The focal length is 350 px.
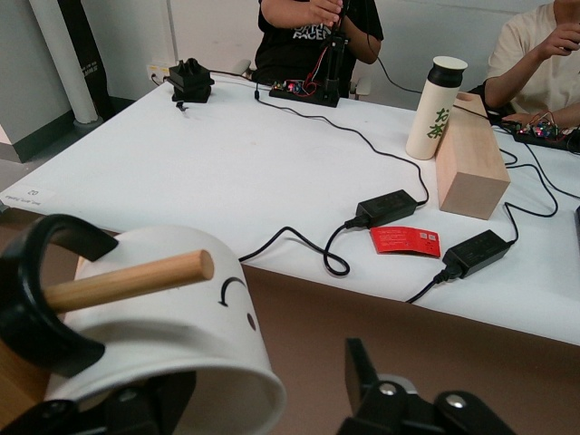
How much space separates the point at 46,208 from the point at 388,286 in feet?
1.93

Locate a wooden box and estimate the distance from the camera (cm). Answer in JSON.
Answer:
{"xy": [472, 158], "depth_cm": 65.9}

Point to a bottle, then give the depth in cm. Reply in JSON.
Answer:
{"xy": [439, 107], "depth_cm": 73.4}

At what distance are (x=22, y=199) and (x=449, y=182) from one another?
77.4 centimetres

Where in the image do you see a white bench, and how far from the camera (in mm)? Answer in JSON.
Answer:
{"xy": [227, 180], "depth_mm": 699}

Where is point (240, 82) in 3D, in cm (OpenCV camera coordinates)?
(-15.9, -42.2, 106.5)

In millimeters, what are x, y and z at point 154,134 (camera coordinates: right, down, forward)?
(-319, -201, 806)

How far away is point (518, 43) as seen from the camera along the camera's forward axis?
4.184ft

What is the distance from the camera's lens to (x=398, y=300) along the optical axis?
50.4 cm

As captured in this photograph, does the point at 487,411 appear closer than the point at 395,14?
Yes

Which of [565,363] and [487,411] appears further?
[565,363]

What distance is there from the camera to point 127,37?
75.78 inches

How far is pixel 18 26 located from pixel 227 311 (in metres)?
2.13

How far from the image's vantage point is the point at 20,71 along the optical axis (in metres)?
1.67

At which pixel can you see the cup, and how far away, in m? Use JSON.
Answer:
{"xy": [181, 317], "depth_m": 0.136}

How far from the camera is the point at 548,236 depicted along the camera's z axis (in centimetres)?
65.1

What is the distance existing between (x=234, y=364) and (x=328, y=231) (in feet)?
1.60

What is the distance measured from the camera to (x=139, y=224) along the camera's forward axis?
59.2 cm

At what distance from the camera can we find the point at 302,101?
39.07 inches

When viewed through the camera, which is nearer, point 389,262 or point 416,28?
point 389,262

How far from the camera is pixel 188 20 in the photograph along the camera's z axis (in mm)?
1807
